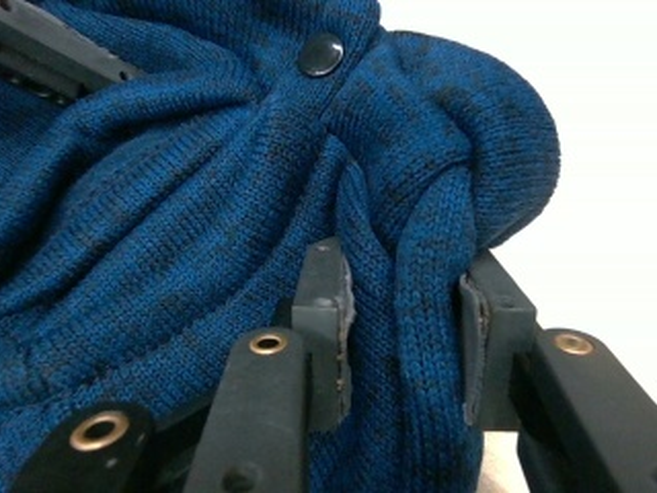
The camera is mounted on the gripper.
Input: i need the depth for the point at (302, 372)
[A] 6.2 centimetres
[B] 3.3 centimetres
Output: A
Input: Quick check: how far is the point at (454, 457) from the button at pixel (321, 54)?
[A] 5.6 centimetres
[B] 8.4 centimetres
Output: B
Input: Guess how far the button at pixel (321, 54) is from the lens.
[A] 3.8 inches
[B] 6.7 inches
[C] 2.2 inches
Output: A
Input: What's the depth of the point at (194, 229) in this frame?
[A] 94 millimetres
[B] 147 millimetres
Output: A
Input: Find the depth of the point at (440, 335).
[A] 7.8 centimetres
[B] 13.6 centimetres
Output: A
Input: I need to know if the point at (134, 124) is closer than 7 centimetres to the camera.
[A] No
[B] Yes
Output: A
